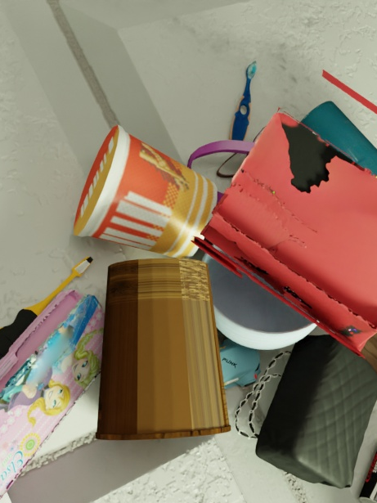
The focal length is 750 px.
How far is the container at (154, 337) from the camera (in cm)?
74.7
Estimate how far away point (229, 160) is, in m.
0.924
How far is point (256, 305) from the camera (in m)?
0.804
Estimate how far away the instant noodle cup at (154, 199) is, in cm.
81.8
